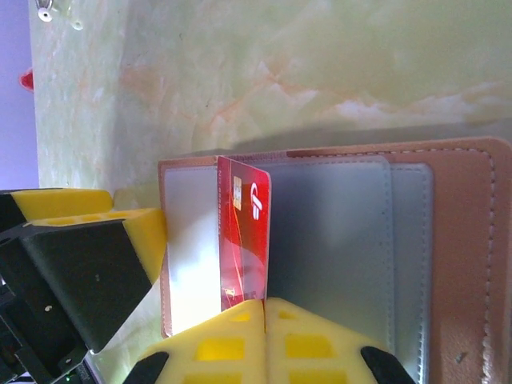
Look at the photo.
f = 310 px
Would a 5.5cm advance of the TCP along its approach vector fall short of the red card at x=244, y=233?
no
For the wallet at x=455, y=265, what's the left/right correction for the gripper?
0.046m to the right to line up with the wallet at x=455, y=265.
